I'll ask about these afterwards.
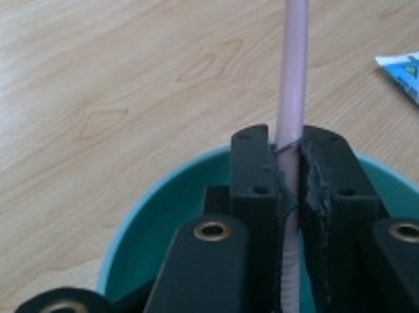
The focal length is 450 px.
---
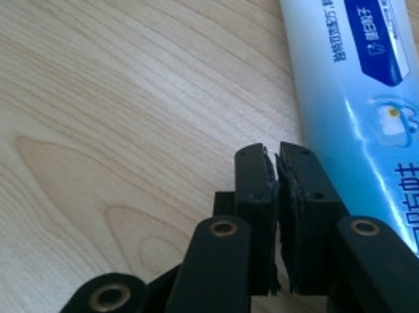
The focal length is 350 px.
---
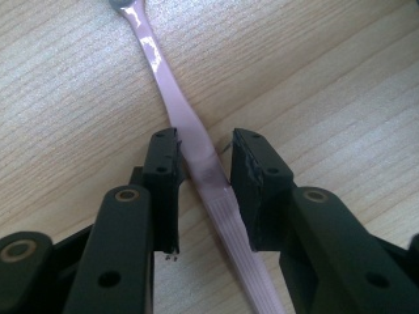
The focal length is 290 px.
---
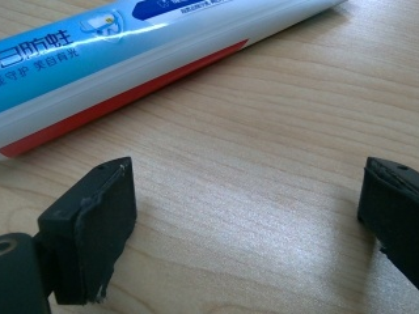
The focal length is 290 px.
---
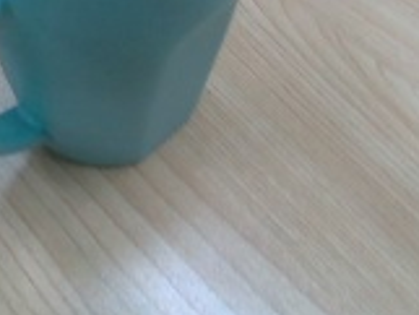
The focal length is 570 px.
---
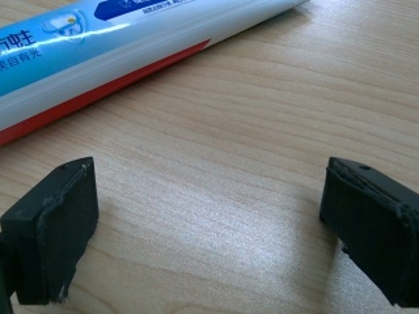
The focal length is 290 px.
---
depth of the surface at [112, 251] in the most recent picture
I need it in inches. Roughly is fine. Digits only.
4

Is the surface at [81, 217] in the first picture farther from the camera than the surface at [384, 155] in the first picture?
no

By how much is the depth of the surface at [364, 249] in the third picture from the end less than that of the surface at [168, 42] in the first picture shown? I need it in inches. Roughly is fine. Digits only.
8

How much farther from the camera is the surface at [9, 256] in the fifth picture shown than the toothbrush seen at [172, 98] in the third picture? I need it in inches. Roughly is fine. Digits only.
3

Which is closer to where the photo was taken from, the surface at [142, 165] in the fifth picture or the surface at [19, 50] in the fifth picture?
surface at [19, 50] in the fifth picture

